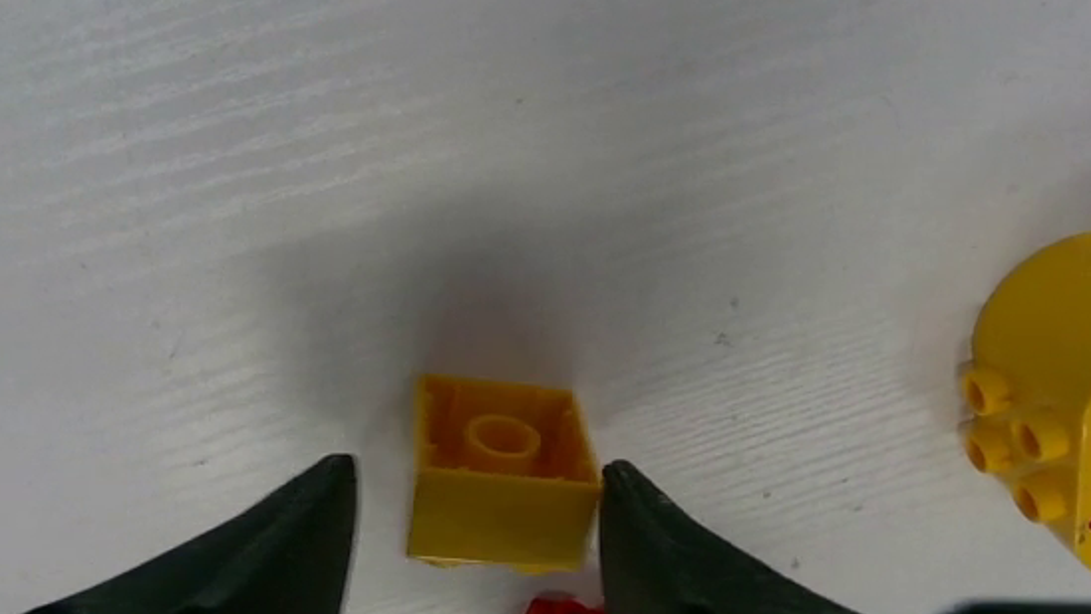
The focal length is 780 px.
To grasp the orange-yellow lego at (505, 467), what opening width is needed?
32 mm.
